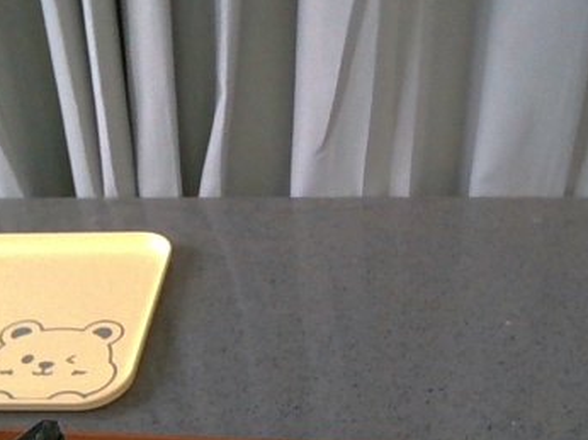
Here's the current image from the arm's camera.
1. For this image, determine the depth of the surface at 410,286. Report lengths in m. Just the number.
0.563
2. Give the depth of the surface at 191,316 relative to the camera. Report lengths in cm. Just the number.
52.8
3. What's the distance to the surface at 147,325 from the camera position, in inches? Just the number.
20.0
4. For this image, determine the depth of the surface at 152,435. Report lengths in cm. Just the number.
40.4
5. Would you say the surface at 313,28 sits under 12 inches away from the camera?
no
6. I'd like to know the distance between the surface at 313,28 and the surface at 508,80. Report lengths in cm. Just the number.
18.3
